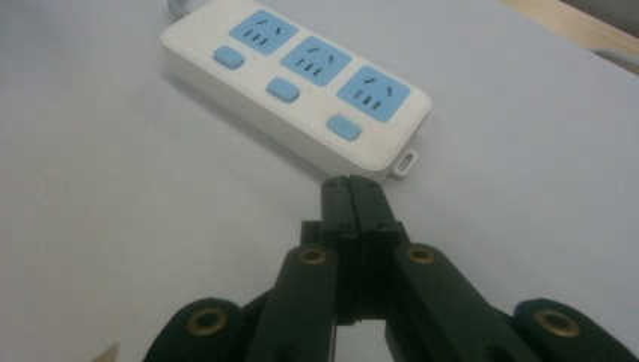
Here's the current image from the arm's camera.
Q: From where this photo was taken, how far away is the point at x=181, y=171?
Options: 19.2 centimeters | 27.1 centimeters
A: 19.2 centimeters
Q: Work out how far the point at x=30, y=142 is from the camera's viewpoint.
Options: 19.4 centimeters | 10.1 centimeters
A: 19.4 centimeters
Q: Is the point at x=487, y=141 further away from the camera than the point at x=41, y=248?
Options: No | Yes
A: Yes
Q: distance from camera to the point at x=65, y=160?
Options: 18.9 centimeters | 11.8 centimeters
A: 18.9 centimeters
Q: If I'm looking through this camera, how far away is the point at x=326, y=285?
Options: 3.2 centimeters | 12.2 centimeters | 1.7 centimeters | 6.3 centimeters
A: 6.3 centimeters
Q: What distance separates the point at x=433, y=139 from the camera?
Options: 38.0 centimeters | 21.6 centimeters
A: 21.6 centimeters
